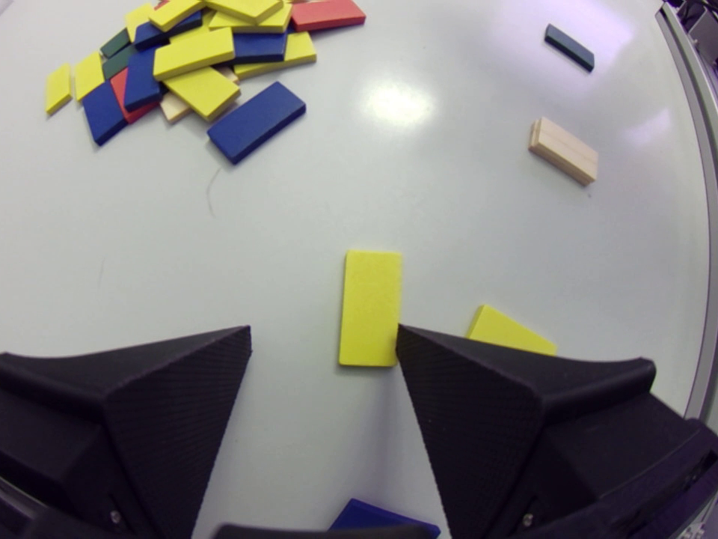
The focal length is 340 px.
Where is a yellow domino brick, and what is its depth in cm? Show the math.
Position in the image: (374, 268)
Edges: (367, 365), (375, 251)
Span in the image = √((375 − 367)² + (365 − 251)²) = 114 px
Physical span ≈ 4.2 cm
Distance from the camera = focal length × physical span ÷ span in the image = 340 × 4.2 ÷ 114 = 12.5 cm
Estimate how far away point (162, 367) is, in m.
0.064
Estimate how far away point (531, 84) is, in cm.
15.3
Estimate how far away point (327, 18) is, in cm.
15.6
